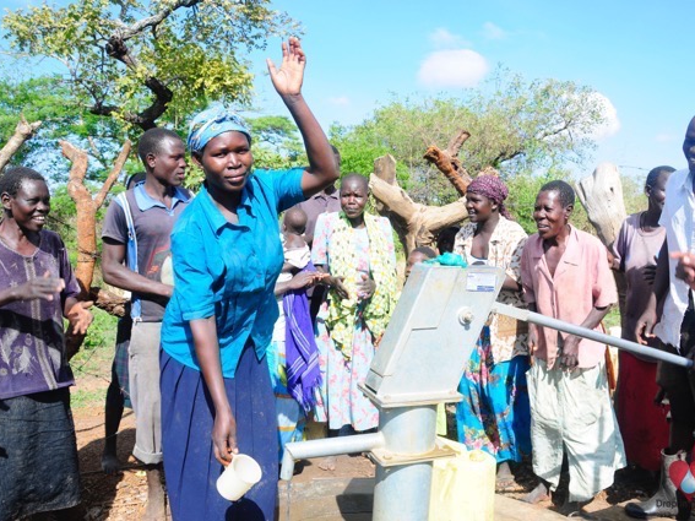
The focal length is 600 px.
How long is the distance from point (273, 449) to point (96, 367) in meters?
5.53

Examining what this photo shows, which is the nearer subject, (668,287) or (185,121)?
(668,287)

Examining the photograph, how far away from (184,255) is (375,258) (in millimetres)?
2182

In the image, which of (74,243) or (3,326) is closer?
(3,326)

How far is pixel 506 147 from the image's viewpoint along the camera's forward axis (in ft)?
65.7

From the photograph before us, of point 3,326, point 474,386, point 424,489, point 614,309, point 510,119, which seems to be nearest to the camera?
point 424,489

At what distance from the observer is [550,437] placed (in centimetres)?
332

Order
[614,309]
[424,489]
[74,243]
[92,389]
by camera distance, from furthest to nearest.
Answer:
[74,243], [614,309], [92,389], [424,489]

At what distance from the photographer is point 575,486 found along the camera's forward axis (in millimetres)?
3158

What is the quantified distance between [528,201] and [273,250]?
49.5 feet

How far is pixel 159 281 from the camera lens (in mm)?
2889

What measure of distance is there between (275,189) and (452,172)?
420cm

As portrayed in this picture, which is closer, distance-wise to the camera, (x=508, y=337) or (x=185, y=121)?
(x=508, y=337)

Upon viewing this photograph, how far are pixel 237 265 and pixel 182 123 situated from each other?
11196 millimetres

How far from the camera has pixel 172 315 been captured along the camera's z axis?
6.40 ft

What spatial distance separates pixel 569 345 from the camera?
311 cm

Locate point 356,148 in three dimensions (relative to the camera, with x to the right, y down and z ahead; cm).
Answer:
(27, -349, 1892)

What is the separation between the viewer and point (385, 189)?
18.6ft

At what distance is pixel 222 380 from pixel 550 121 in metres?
21.2

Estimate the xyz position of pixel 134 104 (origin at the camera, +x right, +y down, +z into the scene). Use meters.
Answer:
(-4.39, -3.20, 12.54)

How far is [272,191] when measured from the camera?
201 cm

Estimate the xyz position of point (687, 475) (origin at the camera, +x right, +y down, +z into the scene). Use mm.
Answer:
(1350, 853, 2371)

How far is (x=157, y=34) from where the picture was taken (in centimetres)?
1129
